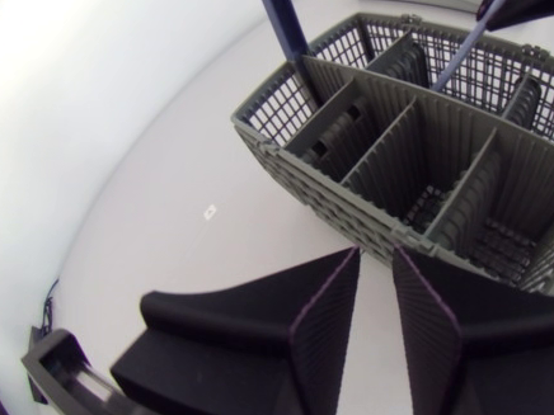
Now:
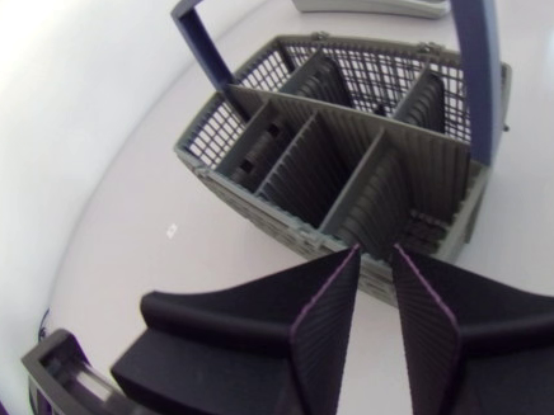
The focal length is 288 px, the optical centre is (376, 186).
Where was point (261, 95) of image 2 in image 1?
[344, 72]
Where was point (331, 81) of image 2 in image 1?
[415, 70]
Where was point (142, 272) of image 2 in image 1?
[171, 259]
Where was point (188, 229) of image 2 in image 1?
[230, 213]
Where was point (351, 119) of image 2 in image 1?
[458, 114]
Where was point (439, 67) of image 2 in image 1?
[540, 74]
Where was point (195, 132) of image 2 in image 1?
[257, 103]
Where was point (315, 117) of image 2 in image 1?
[413, 104]
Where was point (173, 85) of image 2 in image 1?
[217, 60]
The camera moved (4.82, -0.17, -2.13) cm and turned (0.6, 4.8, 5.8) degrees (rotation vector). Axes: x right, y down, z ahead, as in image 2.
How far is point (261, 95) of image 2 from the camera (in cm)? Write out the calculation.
Match in image 1: (344, 72)
Lens distortion: too large to triangulate
Depth by eye ~ 21.1 cm
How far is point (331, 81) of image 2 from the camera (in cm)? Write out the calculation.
Match in image 1: (415, 70)
Lens distortion: too large to triangulate
Depth by eye ~ 24.7 cm
